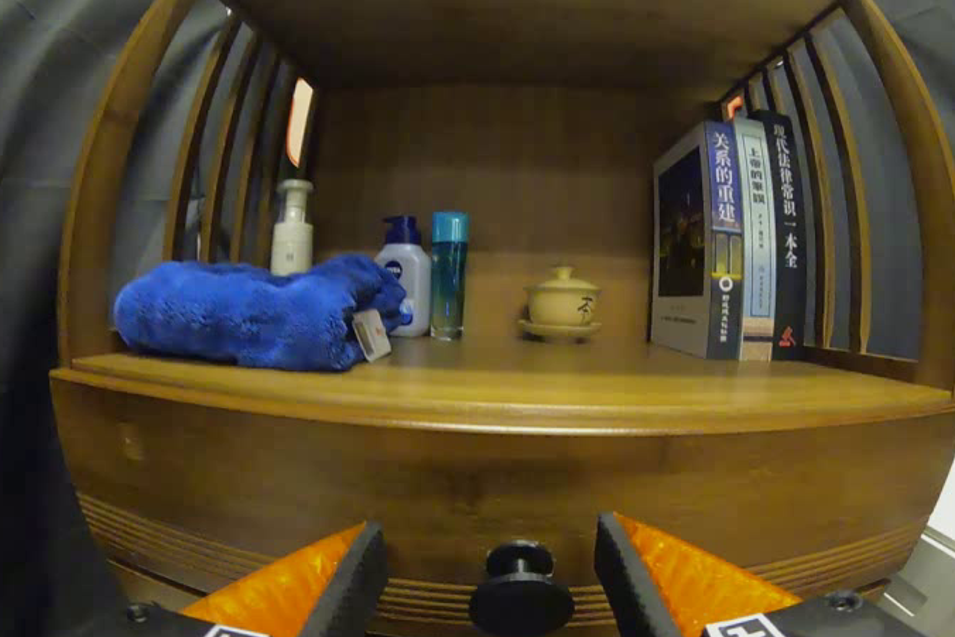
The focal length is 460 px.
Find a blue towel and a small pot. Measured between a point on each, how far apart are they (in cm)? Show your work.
Blue towel: at (242, 315), depth ≈ 22.8 cm
Small pot: at (562, 301), depth ≈ 45.9 cm
Difference across the image ≈ 21.1 cm
Depth difference = 45.9 − 22.8 = 23.1 cm
Straight-line distance = √(difference across the image² + depth difference²) = √(21.1² + 23.1²) = 31.3 cm
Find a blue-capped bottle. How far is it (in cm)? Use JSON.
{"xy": [449, 221], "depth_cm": 45.6}
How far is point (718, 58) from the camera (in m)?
0.388
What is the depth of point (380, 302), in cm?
34.2
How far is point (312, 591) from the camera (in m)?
0.098
